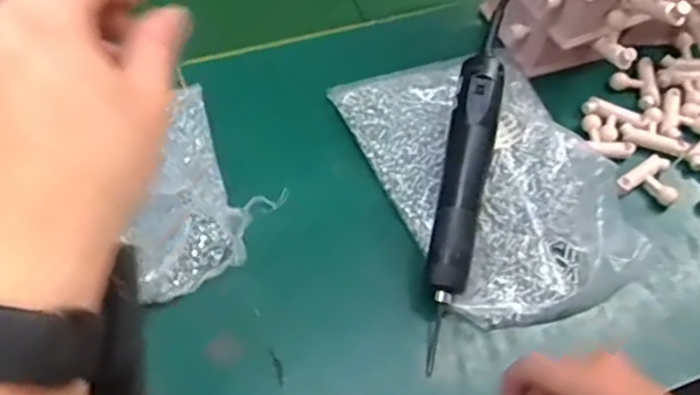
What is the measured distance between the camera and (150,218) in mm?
513

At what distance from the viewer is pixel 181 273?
0.504m

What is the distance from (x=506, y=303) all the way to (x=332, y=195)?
0.566 feet

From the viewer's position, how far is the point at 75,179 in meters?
0.225

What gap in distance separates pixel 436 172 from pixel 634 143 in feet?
0.656

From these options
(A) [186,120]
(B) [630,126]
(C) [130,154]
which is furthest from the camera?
(B) [630,126]

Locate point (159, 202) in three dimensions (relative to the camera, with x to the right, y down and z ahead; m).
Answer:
(-0.151, 0.004, 0.516)

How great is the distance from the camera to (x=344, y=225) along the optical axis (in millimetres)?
558

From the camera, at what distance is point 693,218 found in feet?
1.927

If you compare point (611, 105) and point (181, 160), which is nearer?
point (181, 160)

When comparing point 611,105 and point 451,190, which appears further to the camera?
point 611,105

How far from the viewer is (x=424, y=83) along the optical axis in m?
0.621

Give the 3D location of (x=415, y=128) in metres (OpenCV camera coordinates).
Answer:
(0.058, -0.061, 0.582)

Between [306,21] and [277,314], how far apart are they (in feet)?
1.151

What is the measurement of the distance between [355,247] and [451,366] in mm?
124

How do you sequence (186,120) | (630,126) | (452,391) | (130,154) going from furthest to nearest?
1. (630,126)
2. (186,120)
3. (452,391)
4. (130,154)

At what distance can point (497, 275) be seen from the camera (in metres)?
0.528

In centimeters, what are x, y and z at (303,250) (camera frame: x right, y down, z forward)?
(-3.9, 4.4, 54.4)

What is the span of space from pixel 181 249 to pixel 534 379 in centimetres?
27.8

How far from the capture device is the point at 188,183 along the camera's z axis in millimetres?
527

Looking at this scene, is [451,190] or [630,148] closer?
[451,190]

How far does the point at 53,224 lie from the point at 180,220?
299 mm

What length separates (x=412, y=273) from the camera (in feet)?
1.761
